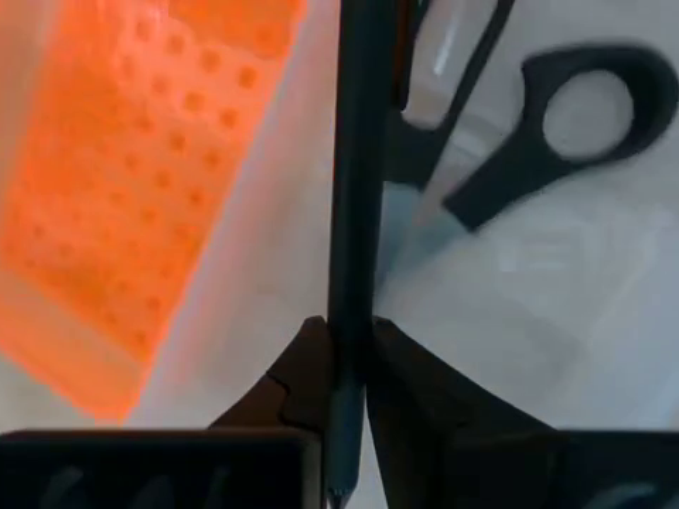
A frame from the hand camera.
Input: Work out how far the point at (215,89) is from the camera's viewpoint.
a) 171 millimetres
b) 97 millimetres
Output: a) 171 millimetres
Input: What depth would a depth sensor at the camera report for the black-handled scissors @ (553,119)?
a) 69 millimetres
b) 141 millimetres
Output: b) 141 millimetres
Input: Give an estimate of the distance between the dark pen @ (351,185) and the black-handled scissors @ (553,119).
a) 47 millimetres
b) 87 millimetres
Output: b) 87 millimetres
